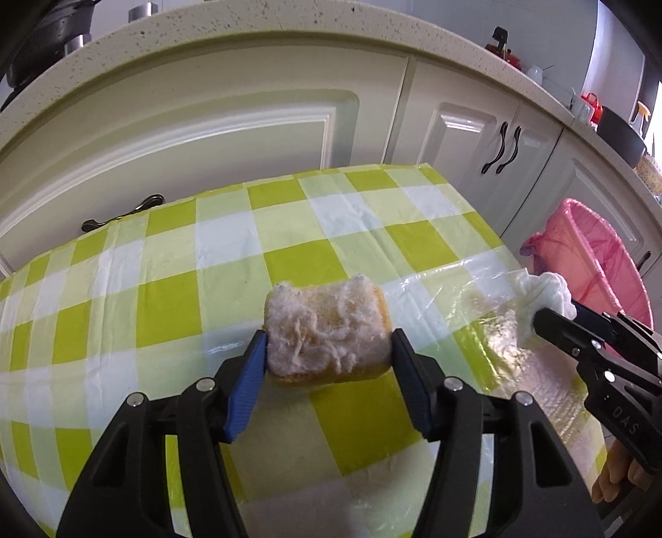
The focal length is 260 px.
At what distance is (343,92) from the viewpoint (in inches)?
9.37

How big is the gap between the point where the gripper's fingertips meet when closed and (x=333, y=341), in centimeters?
1.6

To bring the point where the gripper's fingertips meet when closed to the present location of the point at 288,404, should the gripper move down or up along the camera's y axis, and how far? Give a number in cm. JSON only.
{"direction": "down", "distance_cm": 4.4}

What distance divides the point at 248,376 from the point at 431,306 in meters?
0.150

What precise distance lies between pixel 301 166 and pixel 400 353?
0.876 ft

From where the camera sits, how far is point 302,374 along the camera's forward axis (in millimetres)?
108

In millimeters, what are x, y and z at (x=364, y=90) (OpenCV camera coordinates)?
(40, -213, 241)

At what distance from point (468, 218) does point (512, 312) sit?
126 mm

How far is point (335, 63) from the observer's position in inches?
7.94

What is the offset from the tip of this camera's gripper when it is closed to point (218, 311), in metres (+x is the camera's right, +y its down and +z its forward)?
(-0.079, -0.007, 0.038)

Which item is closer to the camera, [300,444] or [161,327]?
[300,444]

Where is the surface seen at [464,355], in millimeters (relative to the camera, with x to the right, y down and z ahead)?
(101, 62, 165)

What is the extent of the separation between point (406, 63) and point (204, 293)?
32.9cm

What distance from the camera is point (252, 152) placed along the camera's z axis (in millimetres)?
259

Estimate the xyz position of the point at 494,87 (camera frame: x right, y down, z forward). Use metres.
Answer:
(0.271, -0.303, 0.268)

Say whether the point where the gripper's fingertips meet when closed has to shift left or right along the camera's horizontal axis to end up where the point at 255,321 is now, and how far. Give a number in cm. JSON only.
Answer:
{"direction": "left", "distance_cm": 5.0}

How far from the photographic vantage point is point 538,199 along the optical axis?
0.571 m

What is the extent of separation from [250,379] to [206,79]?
252mm

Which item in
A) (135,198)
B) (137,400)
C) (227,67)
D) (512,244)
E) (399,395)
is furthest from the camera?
(512,244)

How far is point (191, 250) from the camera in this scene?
0.648ft

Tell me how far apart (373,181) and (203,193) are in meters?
0.195

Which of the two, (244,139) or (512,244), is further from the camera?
(512,244)

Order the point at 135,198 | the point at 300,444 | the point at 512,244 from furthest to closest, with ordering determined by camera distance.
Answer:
the point at 512,244
the point at 135,198
the point at 300,444

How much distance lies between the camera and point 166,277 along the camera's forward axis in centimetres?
17.9

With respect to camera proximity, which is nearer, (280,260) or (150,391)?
(150,391)

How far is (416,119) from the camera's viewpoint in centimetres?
29.8

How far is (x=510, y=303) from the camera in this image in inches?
7.81
